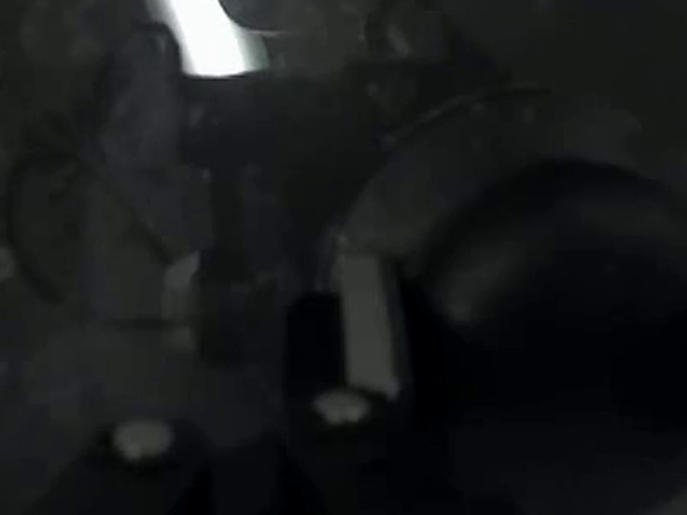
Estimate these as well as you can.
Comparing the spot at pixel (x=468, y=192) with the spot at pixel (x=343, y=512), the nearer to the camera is the spot at pixel (x=343, y=512).
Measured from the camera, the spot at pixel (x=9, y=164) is 20.1 centimetres away.
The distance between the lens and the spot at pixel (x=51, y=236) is 20.4 centimetres.
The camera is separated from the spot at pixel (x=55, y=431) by 21.0 centimetres.
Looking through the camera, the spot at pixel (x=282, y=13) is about 20.2 centimetres away.
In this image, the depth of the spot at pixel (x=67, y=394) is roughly 20.9 centimetres.
